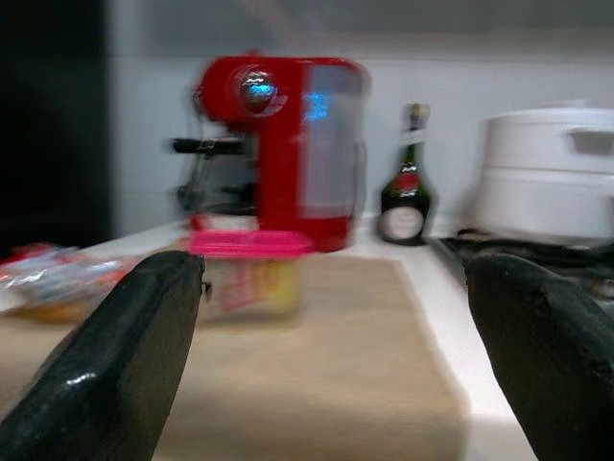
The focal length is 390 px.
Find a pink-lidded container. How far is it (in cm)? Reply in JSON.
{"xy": [250, 264], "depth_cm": 28.0}
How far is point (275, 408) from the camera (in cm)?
21.8
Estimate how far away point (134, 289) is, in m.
0.07
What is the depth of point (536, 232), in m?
0.49
